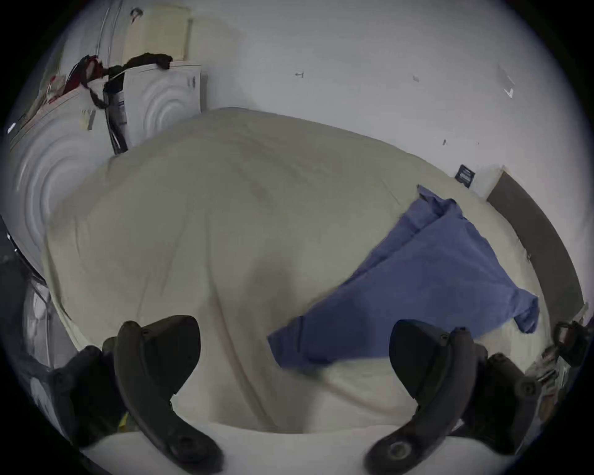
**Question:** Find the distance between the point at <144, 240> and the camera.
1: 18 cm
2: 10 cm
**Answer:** 1

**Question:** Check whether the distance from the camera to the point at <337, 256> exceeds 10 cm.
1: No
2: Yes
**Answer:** 2

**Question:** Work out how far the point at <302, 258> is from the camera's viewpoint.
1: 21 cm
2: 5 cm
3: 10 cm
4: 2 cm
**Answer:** 1

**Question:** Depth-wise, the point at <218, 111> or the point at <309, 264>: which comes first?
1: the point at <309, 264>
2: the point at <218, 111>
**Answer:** 1

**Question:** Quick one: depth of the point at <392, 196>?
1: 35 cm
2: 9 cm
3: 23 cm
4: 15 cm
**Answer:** 1

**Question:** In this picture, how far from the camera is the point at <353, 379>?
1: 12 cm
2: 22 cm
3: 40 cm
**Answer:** 1

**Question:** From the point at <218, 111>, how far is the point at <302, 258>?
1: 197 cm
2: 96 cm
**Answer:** 2

